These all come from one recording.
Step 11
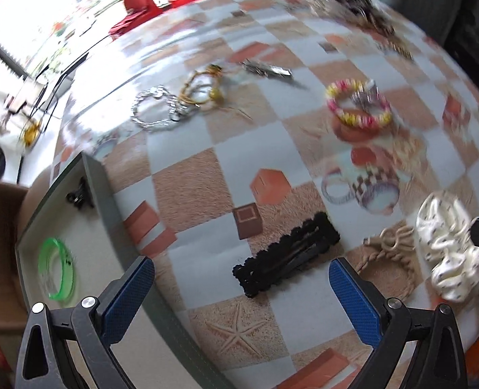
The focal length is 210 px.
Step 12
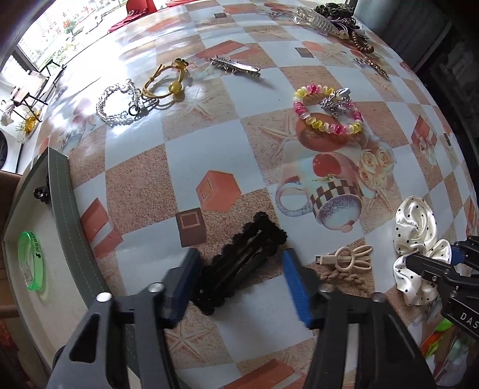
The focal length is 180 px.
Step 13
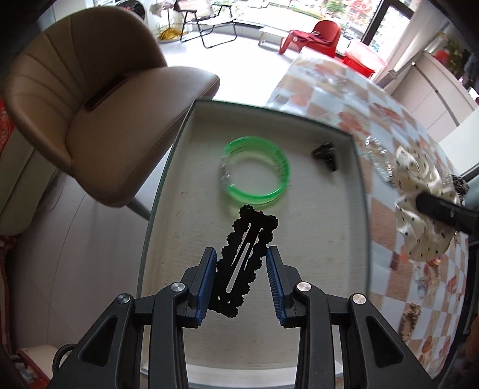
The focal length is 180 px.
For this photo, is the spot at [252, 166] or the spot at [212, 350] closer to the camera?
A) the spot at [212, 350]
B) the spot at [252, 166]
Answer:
A) the spot at [212, 350]
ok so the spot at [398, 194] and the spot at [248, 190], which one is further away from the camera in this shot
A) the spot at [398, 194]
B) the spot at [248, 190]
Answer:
A) the spot at [398, 194]
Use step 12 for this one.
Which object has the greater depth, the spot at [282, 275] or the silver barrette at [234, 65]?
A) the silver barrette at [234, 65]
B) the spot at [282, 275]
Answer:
A) the silver barrette at [234, 65]
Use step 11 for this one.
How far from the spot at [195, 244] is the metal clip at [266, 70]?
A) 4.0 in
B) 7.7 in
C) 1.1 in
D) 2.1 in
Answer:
B) 7.7 in
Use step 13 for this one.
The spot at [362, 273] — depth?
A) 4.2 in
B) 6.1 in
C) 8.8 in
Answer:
B) 6.1 in
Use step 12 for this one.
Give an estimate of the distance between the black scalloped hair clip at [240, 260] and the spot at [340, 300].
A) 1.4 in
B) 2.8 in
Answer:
B) 2.8 in
